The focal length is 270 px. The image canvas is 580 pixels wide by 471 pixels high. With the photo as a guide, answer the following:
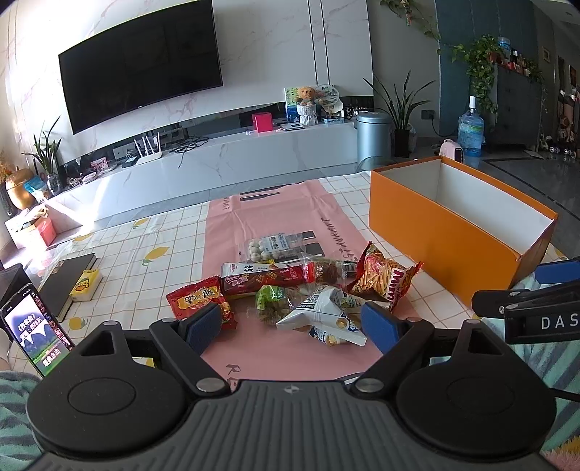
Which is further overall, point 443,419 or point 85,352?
point 85,352

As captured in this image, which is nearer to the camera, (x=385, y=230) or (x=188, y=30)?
(x=385, y=230)

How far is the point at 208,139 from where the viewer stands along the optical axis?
1803mm

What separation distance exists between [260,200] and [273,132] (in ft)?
4.273

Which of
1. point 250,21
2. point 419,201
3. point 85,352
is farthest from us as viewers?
point 250,21

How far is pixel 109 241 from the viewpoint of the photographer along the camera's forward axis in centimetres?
56.8

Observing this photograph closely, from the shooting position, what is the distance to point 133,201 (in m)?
1.668

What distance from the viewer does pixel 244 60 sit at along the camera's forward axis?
1556 millimetres

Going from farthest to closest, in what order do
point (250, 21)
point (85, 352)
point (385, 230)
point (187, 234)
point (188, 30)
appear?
point (250, 21)
point (188, 30)
point (187, 234)
point (385, 230)
point (85, 352)

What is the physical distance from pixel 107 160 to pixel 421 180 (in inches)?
84.89

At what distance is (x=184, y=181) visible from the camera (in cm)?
170.6

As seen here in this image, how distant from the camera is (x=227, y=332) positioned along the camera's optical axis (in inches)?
12.99

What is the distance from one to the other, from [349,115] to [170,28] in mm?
1473

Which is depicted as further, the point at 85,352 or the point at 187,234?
the point at 187,234

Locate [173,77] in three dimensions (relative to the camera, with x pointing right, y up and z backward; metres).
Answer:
(-0.786, 1.101, -1.429)

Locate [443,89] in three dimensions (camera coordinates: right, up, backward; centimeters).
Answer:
(141.7, 143.3, -193.4)

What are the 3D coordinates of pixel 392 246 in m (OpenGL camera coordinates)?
(0.174, -0.006, -0.445)

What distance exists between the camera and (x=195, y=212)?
62.8cm

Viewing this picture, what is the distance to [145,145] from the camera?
5.523 ft

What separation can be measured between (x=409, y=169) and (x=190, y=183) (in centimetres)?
157.5

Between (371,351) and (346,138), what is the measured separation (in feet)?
5.860

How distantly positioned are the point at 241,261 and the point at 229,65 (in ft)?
5.624

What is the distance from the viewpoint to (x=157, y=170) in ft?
5.294
